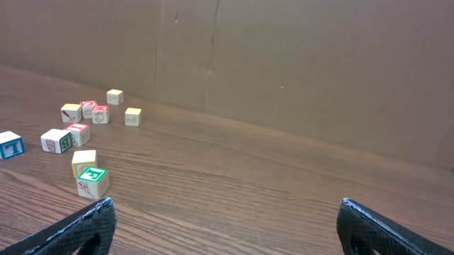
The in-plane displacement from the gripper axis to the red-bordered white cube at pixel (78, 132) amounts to 26.0cm left and 10.6cm down.
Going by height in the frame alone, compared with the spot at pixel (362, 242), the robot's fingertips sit higher.
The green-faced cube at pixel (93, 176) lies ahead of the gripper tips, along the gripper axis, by 18.1cm.
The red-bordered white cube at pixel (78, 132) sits 40.2cm from the gripper's fingertips.
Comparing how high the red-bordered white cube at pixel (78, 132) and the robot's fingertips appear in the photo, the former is higher.
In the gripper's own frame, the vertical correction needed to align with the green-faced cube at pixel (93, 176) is 12.0cm down.
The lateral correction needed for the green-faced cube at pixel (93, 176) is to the left.
